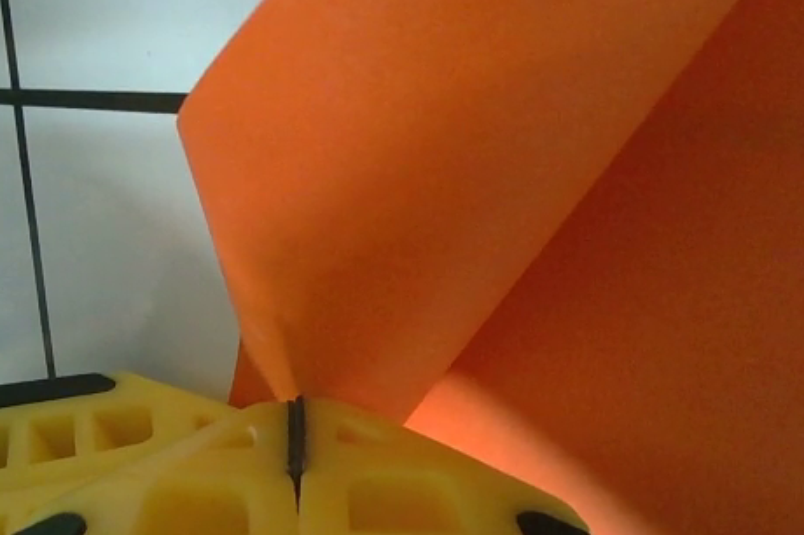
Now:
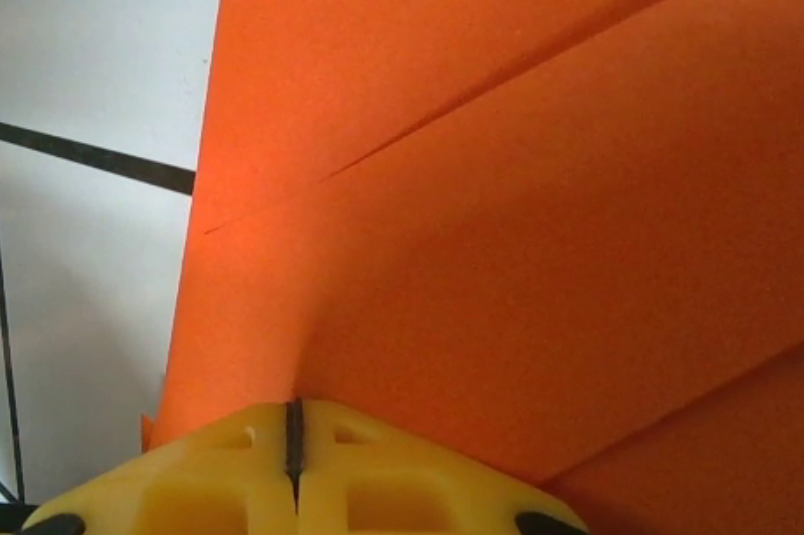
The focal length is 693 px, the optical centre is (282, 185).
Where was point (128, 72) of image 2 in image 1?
[173, 17]
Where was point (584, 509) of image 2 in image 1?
on the gripper
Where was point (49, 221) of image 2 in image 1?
[90, 172]
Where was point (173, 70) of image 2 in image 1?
[220, 7]
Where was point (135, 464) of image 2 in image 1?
on the gripper
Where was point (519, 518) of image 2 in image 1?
on the gripper
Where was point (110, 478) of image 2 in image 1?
on the gripper
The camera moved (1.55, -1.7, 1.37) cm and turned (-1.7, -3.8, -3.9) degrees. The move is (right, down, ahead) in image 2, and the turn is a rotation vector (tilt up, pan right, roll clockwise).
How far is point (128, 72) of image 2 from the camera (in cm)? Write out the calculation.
Match in image 1: (173, 17)
Lens distortion: small
With the camera's turn undone = (173, 17) rotated by (1.7, 3.8, 3.9) degrees = (231, -9)
Parallax in x = 231 − 128 = 103 px
Pixels from centre = 231 − 282 = -51 px
Depth = (focal length × move right − pixels from centre × move ahead) / parallax = (693 × 1.55 − (-51) × 1.37) / 103 = (1074.15 − (-69.87)) / 103 = 1144.02 / 103 = 11.1 cm
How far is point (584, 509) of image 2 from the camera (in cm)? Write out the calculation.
Match in image 1: it moves with the camera, so can't triangulate
Estimated depth ≈ 6.8 cm
